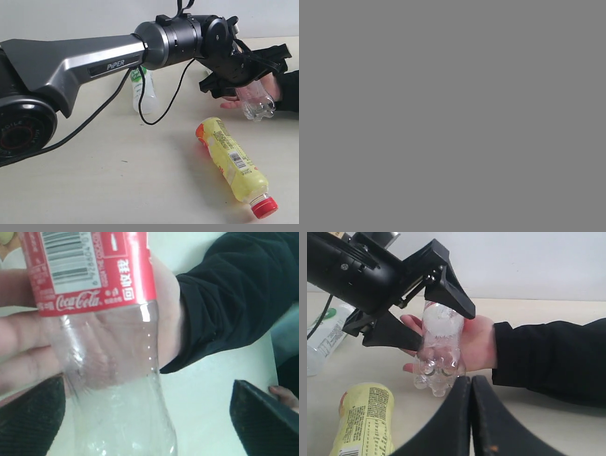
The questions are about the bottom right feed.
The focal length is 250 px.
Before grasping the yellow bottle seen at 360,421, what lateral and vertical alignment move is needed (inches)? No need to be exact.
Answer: left 4 / down 4
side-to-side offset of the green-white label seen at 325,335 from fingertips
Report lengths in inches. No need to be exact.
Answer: left 9
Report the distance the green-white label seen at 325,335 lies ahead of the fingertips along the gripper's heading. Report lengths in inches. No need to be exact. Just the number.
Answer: 12
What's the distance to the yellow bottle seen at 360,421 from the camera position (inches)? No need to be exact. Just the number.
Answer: 10
